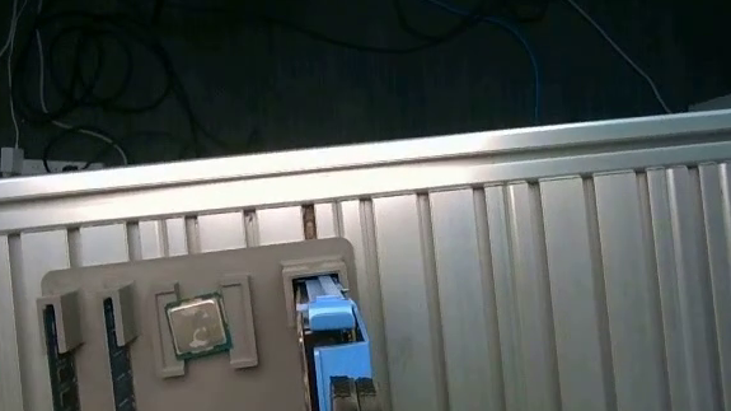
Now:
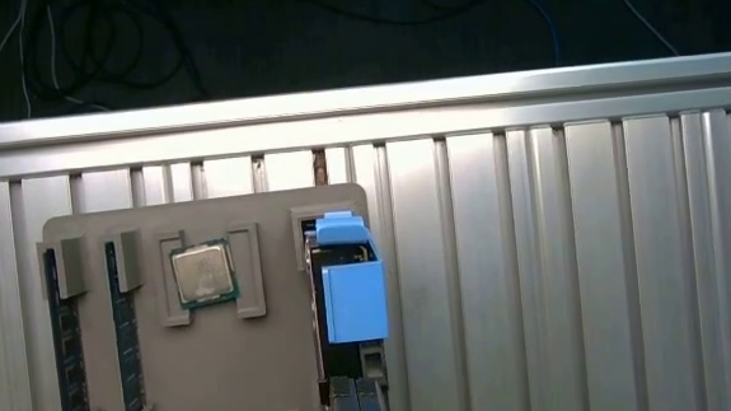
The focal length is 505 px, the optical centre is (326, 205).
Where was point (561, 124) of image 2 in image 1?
[536, 179]
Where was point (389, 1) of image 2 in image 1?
[375, 30]
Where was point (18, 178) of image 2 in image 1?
[17, 232]
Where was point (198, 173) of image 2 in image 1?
[193, 226]
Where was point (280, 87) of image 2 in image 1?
[268, 113]
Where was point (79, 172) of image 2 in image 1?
[77, 226]
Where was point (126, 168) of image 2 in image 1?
[122, 222]
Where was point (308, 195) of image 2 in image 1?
[298, 249]
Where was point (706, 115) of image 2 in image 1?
[669, 171]
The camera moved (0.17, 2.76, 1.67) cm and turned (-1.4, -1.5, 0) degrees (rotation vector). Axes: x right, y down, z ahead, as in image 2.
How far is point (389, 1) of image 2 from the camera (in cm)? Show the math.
In image 1: (375, 30)
Lens distortion: small
Corrected for the turn = (375, 30) rotated by (1.4, 1.5, 0) degrees = (389, 16)
Parallax in y = 16 - 1 = 15 px
Pixels from centre = 16 - 205 = -189 px
Depth = (focal length × move down - pixels from centre × move ahead) / parallax = (505 × 2.76 - (-189) × 1.67) / 15 = (1393.8 - (-315.63)) / 15 = 1709.43 / 15 = 114.0 cm
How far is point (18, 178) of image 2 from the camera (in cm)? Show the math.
In image 1: (17, 232)
Lens distortion: small
Corrected for the turn = (17, 232) rotated by (1.4, 1.5, 0) degrees = (35, 219)
Parallax in y = 219 - 178 = 41 px
Pixels from centre = 219 - 205 = 14 px
Depth = (focal length × move down - pixels from centre × move ahead) / parallax = (505 × 2.76 - 14 × 1.67) / 41 = (1393.8 - 23.38) / 41 = 1370.42 / 41 = 33.4 cm
